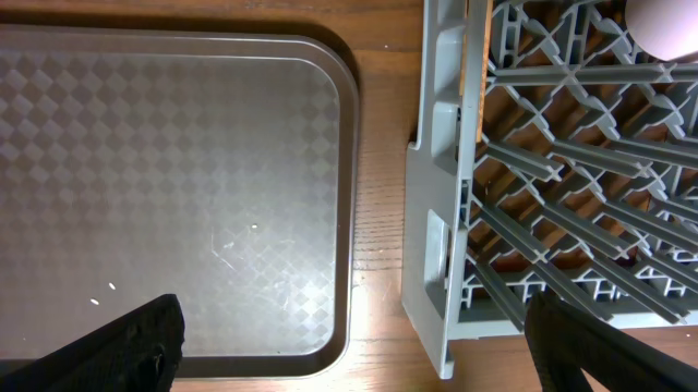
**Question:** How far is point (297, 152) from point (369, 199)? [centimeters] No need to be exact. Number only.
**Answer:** 7

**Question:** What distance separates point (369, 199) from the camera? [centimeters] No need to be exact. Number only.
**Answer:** 30

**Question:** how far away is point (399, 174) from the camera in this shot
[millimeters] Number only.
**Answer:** 298

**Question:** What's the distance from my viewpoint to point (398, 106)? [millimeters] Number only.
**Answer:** 280

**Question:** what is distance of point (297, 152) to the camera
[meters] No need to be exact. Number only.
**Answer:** 0.28

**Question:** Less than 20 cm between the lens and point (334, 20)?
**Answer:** no

